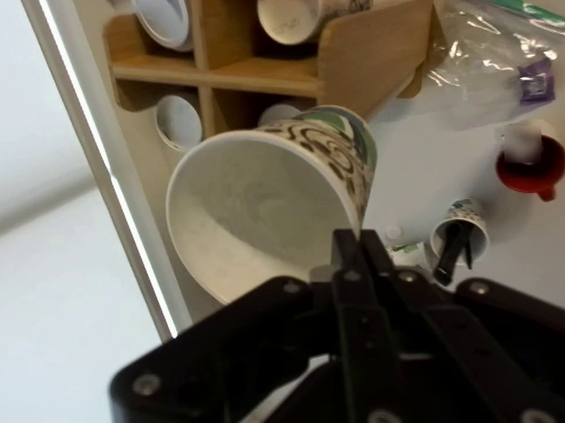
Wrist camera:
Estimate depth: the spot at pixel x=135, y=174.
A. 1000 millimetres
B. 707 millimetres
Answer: A
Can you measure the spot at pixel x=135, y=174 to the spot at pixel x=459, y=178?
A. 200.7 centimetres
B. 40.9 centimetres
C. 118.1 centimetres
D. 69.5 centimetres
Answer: D
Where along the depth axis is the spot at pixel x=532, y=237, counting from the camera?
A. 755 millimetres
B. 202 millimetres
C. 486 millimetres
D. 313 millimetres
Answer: A
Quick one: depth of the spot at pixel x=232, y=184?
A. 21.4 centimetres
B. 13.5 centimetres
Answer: A
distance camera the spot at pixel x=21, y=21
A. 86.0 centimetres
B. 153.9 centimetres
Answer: A
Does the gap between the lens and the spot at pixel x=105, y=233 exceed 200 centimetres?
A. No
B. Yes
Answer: A
